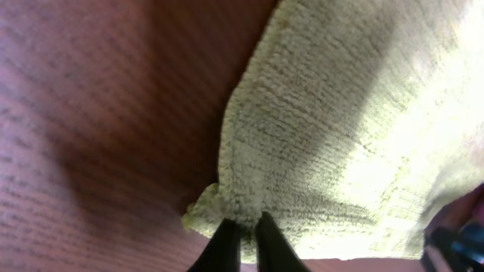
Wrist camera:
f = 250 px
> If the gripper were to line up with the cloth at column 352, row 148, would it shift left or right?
That's right.
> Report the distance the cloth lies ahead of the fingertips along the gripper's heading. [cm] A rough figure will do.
Estimated 4 cm.
